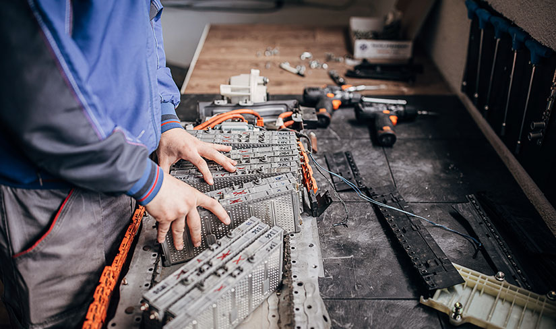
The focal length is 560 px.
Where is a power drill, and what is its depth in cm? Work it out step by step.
Pixel: (386, 116)
Edge pixels: (355, 114), (435, 114)
Size in pixels = 435 - 355 = 80 px
Physical size ~ 21.4 cm
Distance = focal length * physical size / size in pixels = 560 * 21.4 / 80 = 149.8 cm
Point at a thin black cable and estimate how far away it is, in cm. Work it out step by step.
Pixel: (395, 209)
Edge pixels: (309, 155), (481, 245)
Size in pixels = sqrt((481 - 309)**2 + (245 - 155)**2) = 194 px
Physical size ~ 38.9 cm
Distance = focal length * physical size / size in pixels = 560 * 38.9 / 194 = 112.3 cm
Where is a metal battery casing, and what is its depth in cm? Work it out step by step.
Pixel: (241, 208)
Edge pixels: (163, 250), (298, 185)
Size in pixels = sqrt((298 - 163)**2 + (250 - 185)**2) = 150 px
Physical size ~ 26.6 cm
Distance = focal length * physical size / size in pixels = 560 * 26.6 / 150 = 99.3 cm
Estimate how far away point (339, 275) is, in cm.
104.6
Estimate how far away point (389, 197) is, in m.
1.222
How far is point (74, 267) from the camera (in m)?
0.919
